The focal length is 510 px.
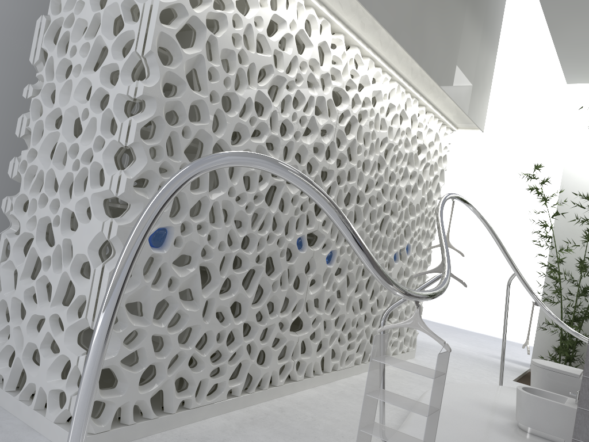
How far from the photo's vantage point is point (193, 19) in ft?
9.85

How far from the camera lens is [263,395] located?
13.4 feet

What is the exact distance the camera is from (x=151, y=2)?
9.33 feet

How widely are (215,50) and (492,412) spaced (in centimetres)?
369

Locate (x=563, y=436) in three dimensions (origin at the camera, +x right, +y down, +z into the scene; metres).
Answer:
(2.04, 1.63, 3.86)

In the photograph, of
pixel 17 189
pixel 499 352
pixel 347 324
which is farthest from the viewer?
pixel 499 352

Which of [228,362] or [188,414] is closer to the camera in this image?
[188,414]

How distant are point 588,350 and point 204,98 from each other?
2.42m

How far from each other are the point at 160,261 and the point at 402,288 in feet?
4.70

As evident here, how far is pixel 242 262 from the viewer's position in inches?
146

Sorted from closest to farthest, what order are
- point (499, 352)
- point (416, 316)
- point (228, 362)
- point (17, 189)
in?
point (416, 316)
point (228, 362)
point (17, 189)
point (499, 352)

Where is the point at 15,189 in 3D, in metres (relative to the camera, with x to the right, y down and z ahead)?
(-2.46, -0.28, 4.50)

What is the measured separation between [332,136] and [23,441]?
3096mm

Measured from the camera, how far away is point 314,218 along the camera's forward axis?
4.35 meters

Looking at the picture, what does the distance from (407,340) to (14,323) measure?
4800mm

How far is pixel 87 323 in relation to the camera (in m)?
2.83

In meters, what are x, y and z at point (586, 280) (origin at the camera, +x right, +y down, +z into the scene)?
(4.20, 0.85, 7.32)

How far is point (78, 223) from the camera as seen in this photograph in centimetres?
294

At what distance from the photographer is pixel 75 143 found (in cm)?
305

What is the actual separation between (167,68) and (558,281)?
6403 mm

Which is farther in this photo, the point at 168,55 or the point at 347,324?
the point at 347,324

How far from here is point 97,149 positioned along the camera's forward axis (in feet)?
9.70

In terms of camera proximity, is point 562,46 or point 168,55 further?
point 562,46
